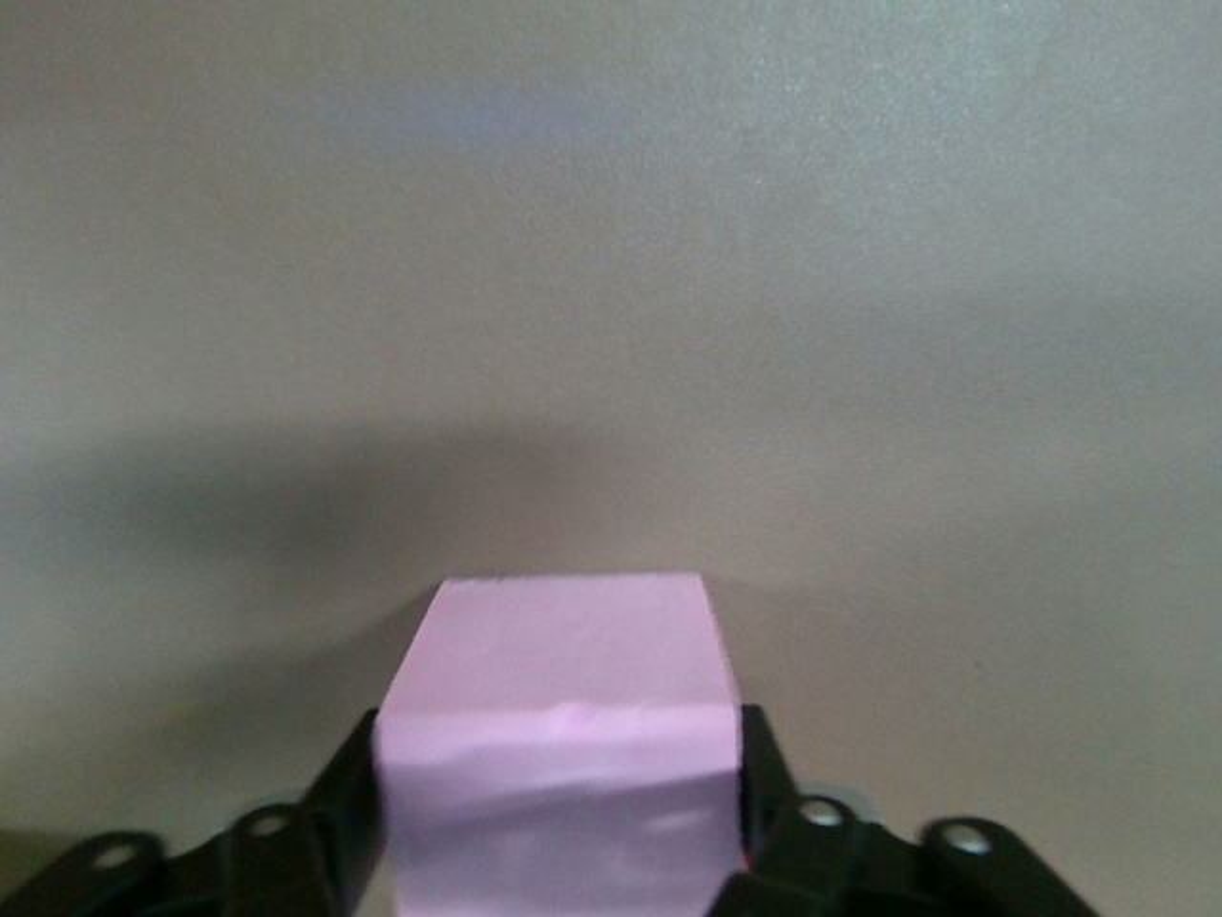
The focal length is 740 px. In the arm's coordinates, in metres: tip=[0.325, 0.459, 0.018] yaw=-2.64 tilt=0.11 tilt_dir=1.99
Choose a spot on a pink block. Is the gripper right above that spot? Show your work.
Pink block: at (558, 734)
Spot straight below the gripper: (566, 730)
Error right in the picture ≈ 0.001 m
Error up in the picture ≈ 0.022 m
Picture right, in the arm's axes = (cos(yaw), sin(yaw)) = (cos(-2.64), sin(-2.64)) = (-0.877, -0.481)
Picture up, in the arm's axes = (-sin(yaw), cos(yaw)) = (0.481, -0.877)
Move = error right × picture right + error up × picture up = 0.001 × (-0.877, -0.481) + 0.022 × (0.481, -0.877) = (0.010, -0.020) m
Goal = tip + move = (0.325, 0.459) + (0.010, -0.020) = (0.335, 0.439) m
Distance to move = √(0.010² + (-0.020)²) = 0.022 m
Lined up (within 0.02 m)? 0.022 ≥ 0.02, so no
